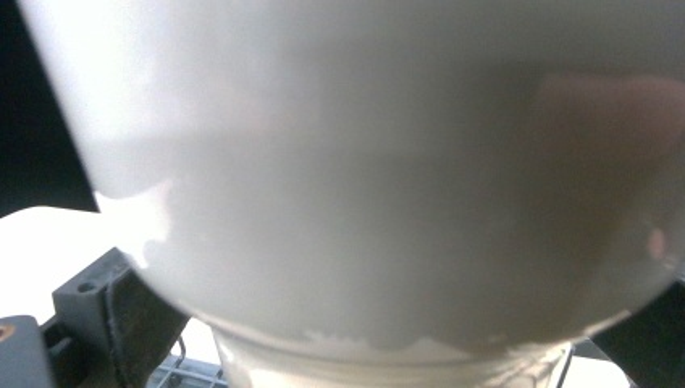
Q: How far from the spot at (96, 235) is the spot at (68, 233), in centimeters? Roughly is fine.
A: About 4 cm apart.
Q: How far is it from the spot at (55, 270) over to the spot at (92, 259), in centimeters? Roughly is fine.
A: 3 cm
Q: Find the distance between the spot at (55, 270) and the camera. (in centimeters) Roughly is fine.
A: Around 36 cm.
